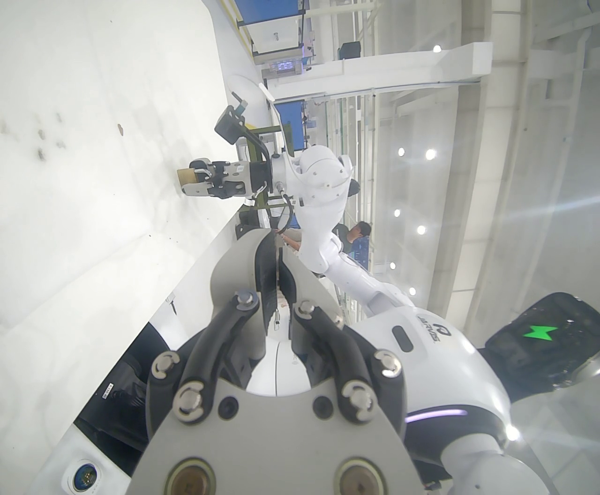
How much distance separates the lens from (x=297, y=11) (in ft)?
10.777

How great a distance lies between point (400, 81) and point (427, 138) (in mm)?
1164

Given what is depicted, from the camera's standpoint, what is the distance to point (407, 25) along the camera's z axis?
12.393 feet

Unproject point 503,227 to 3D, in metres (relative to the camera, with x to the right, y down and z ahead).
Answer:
(3.255, -0.332, 3.133)

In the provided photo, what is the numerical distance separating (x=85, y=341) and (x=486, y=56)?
4584 mm

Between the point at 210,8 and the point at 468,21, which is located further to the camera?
the point at 468,21

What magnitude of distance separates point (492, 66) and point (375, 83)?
163.3 centimetres

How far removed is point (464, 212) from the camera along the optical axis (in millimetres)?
3580

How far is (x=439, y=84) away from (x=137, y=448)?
5058 millimetres

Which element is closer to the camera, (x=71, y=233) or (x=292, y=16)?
(x=71, y=233)

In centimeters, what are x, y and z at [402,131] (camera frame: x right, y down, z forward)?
(250.3, -248.9, 460.4)

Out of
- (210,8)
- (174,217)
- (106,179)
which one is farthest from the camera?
(210,8)

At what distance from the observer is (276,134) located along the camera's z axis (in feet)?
7.160

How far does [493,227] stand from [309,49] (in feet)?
15.554

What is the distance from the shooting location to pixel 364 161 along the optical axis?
5126 mm

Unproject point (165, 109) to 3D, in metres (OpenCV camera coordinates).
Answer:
(-0.209, -0.247, 0.382)

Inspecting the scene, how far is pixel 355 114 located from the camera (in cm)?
502.6

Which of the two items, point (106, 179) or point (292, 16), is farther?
point (292, 16)

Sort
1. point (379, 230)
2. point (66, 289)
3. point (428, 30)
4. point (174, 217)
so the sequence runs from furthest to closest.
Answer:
point (379, 230)
point (428, 30)
point (174, 217)
point (66, 289)

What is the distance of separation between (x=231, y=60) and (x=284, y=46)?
1868mm

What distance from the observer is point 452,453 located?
328 mm

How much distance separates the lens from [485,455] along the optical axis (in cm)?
29.7

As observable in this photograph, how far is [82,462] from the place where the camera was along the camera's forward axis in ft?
1.209
